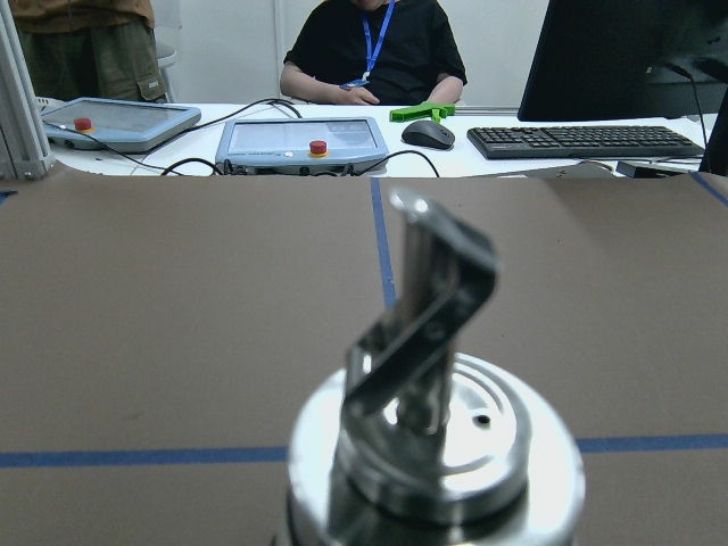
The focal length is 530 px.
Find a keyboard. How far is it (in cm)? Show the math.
Position in the image: (577, 141)
Opposite edges: (472, 142), (692, 141)
Span in pixels = √((692 − 472)² + (142 − 141)²) = 220 px
Physical span ≈ 44.5 cm
Depth = focal length × physical span / span in pixels = 530 × 44.5 / 220 = 107.2 cm
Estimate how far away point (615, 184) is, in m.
0.642
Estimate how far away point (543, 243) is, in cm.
51.2
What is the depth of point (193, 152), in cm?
96.4
